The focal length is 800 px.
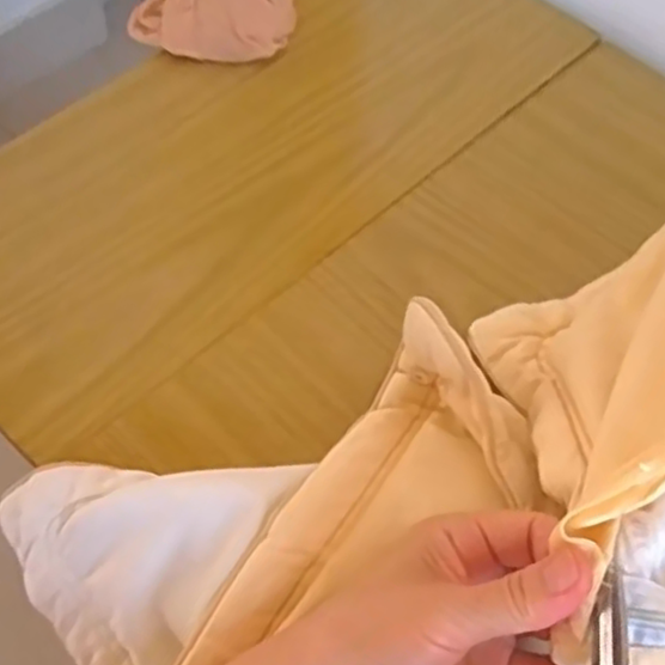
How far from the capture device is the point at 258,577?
29.2cm

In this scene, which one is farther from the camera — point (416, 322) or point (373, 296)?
point (373, 296)

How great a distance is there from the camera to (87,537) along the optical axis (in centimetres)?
32.2

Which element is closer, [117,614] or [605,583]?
[605,583]

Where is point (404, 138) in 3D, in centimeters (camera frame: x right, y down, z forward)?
(4.1, -10.7, 47.6)

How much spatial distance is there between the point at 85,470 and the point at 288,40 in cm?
30.2

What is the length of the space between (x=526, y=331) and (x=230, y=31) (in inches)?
10.02

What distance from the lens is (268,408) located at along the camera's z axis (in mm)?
372

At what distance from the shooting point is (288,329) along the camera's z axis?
1.307ft

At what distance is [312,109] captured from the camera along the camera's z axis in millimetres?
489

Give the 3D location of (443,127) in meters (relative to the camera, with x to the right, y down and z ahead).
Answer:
(0.063, -0.114, 0.481)

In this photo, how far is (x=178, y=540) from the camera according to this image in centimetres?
31.0

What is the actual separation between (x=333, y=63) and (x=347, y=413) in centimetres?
24.2

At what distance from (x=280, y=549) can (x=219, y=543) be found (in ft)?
0.09

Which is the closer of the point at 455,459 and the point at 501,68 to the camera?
the point at 455,459

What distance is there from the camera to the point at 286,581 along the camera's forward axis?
0.29m

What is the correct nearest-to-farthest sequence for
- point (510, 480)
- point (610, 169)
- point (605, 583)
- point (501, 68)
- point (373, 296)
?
point (605, 583) < point (510, 480) < point (373, 296) < point (610, 169) < point (501, 68)

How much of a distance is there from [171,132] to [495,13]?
22.3cm

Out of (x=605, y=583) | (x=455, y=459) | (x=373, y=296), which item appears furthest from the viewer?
(x=373, y=296)

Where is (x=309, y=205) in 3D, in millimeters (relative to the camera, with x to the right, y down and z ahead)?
(-12, -66, 446)

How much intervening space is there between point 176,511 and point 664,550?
18.1cm

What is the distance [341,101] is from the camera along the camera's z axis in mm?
494

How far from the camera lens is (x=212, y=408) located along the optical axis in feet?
1.21
